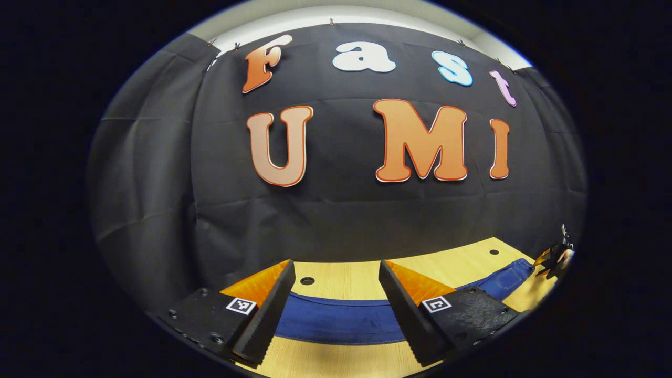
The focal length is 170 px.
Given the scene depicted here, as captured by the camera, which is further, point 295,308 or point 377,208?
point 377,208

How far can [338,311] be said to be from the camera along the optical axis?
1.213ft

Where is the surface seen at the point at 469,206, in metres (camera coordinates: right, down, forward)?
(0.578, 0.067, 0.555)

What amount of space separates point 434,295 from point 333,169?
0.522m

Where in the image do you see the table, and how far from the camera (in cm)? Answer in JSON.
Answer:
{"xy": [336, 281], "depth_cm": 55.8}

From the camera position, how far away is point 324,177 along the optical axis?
1.889ft

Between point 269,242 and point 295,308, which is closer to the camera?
point 295,308

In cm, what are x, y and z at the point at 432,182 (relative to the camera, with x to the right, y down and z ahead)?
(35.6, -4.1, 53.8)

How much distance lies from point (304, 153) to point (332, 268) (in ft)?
1.779

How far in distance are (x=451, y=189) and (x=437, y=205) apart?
3.67 inches

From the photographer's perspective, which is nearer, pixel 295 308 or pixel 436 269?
pixel 295 308

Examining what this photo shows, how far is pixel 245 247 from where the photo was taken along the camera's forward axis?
0.655 meters

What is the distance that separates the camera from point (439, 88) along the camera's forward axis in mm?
444

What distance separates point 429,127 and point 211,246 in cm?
106.5

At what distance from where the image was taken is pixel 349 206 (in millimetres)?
602

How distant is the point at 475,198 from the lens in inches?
21.13

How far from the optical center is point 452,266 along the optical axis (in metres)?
0.504

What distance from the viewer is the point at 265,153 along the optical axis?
1.889ft
